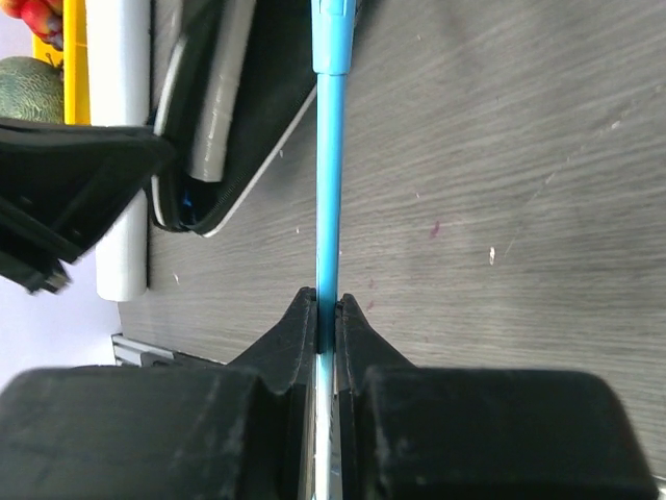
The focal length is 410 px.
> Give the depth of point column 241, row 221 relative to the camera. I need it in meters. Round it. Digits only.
0.38
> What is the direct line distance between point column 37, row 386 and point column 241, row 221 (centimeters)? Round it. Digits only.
35
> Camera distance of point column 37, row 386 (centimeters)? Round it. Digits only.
3
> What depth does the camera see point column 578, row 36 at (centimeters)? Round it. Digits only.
16
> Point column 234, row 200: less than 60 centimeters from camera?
Yep.
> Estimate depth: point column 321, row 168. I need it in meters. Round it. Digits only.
0.10
